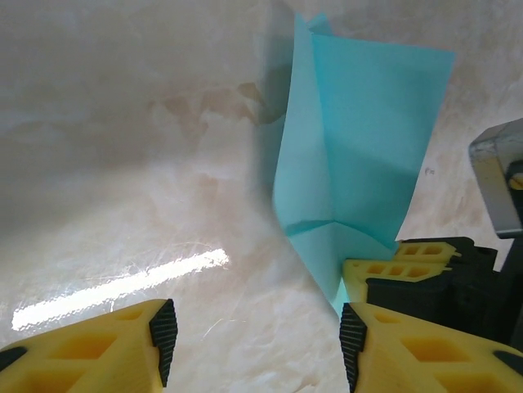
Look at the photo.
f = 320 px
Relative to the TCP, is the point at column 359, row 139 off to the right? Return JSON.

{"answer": true}

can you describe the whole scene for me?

a creased turquoise sheet of paper sits on a shiny, pale marbled surface with a bright streak of reflected light on the left. yellow and black gripper fingers poke in from the bottom, and another yellow and black piece on the right is up against the paper.

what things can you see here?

a folded sheet of paper on a marbled surface, yellow and black gripper fingers, another yellow and black gripper-like part, and a grey metallic-looking piece at the right edge.

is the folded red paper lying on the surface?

there's folded paper there, but it's light blue or turquoise, not red.

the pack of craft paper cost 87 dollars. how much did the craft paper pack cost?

87 dollars

